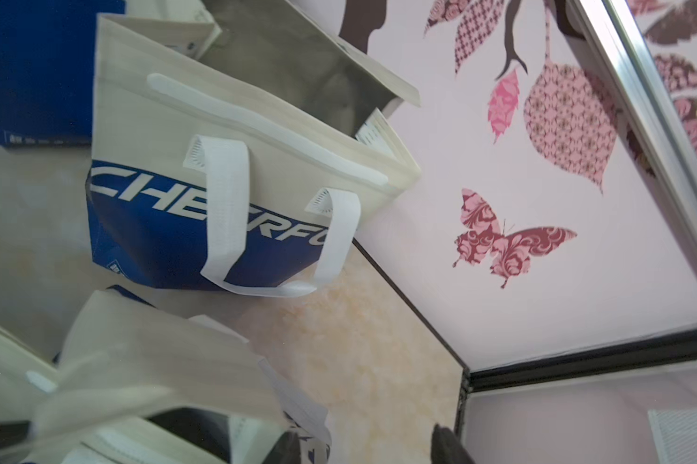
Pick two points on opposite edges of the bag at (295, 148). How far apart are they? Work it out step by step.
Real size ≈ 19.8 cm
Edge pixels: (94, 135), (411, 156)
Size in pixels = √((411 - 94)² + (156 - 135)²) = 318 px
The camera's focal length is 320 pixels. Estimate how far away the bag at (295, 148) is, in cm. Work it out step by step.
Distance = focal length · real size / size in pixels = 320 · 19.8 / 318 = 19.9 cm
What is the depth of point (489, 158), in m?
0.453
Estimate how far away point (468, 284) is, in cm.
59.5
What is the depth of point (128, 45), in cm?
14.2
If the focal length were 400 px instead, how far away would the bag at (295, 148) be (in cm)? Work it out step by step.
Distance = focal length · real size / size in pixels = 400 · 19.8 / 318 = 24.9 cm
